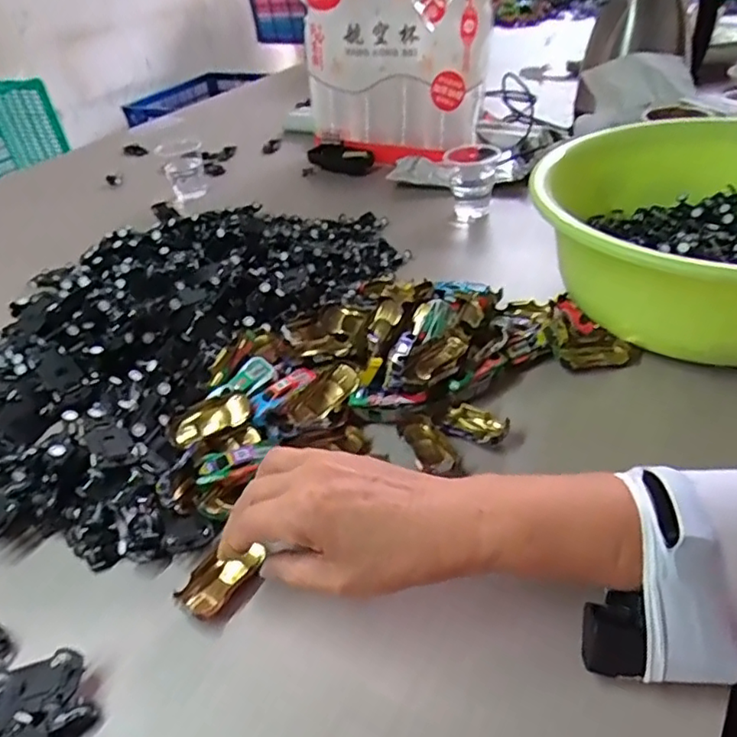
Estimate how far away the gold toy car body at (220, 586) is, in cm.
38.0
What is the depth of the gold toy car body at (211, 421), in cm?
47.6
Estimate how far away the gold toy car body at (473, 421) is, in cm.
46.4
